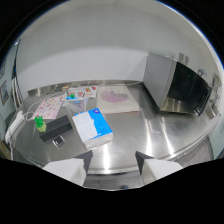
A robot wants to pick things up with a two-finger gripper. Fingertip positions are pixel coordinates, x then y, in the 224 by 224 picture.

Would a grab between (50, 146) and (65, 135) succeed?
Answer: Yes

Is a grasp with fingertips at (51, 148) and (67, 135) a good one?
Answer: Yes

